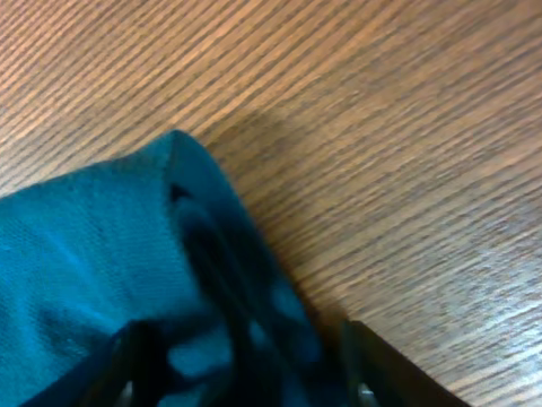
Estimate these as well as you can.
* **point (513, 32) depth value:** 9.2 cm
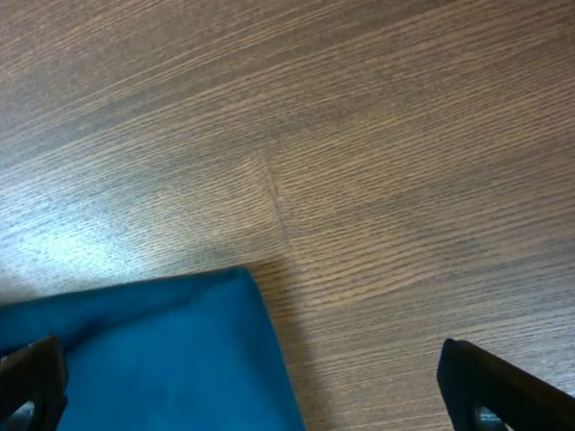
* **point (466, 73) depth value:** 21.4 cm
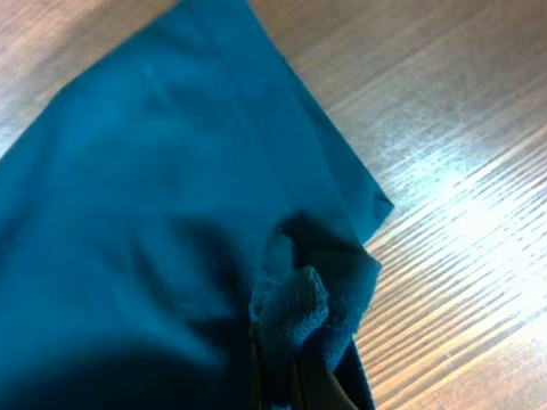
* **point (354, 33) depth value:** 16.9 cm
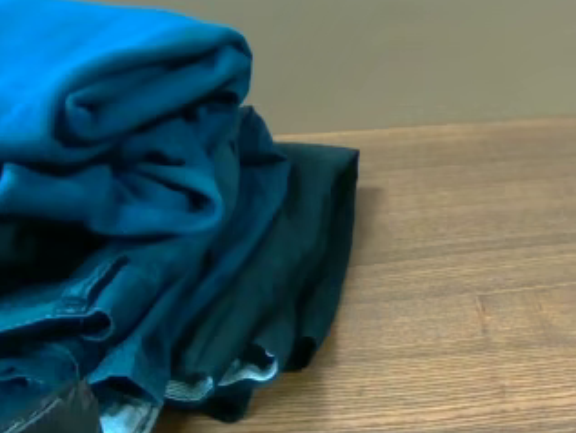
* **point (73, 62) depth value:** 27.7 cm
